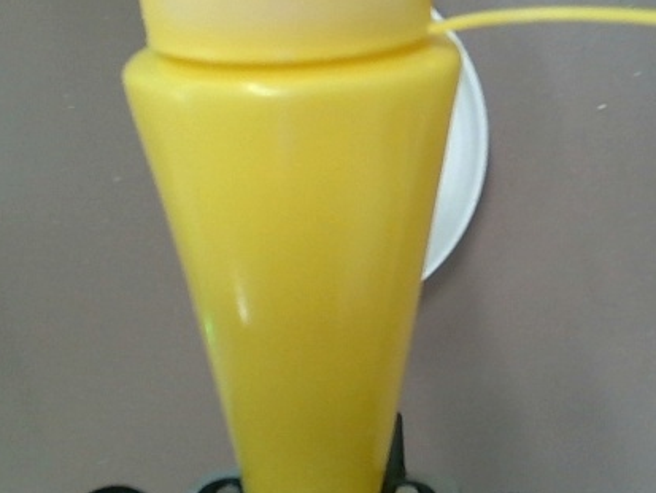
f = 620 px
Distance of the yellow squeeze bottle @ [286, 240] from the lens? [inches] Answer: 2.9
Checking: how far is the surface at [640, 107] from my camera right now? [inches] Answer: 12.1
